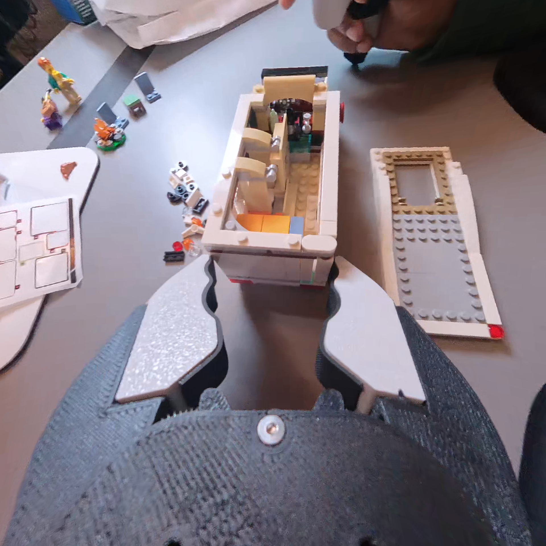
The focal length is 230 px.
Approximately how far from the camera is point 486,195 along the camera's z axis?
0.181 m

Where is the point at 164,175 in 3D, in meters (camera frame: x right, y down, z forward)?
(-0.107, -0.096, 0.225)

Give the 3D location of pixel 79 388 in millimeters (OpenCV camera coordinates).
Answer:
(-52, 31, 61)

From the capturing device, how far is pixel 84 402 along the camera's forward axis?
0.058 metres

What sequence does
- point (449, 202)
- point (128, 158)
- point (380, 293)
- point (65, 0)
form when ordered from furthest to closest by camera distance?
point (65, 0) > point (128, 158) > point (449, 202) > point (380, 293)

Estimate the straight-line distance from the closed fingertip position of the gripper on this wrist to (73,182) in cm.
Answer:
22.9

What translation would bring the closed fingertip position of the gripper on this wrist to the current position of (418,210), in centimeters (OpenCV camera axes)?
(11.2, -3.9, 3.1)

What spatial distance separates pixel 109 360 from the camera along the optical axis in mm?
68

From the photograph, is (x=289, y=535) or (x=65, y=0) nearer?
(x=289, y=535)

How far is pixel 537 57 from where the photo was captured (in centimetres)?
20.7

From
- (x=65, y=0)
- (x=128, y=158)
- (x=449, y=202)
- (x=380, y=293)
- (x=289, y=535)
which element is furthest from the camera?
(x=65, y=0)

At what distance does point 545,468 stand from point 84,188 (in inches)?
14.78

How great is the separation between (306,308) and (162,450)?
125 mm

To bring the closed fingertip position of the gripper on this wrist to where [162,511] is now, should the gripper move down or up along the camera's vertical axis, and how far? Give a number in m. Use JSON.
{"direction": "down", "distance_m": 0.050}

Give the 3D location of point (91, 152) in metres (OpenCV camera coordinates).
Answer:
(-0.192, -0.127, 0.243)

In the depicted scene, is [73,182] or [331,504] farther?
[73,182]

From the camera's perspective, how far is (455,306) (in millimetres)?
147

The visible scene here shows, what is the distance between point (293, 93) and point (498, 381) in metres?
0.215

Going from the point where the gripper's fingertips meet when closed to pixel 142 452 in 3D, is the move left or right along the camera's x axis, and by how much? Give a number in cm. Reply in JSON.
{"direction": "left", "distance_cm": 2.6}

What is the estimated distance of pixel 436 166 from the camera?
7.46 inches

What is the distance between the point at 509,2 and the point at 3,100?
0.569m

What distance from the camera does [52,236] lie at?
200 millimetres

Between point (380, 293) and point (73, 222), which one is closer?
point (380, 293)

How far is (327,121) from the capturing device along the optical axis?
134mm

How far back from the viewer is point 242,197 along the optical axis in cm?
14.3

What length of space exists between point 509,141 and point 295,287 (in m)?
0.227

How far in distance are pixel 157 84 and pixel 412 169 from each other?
0.314 metres
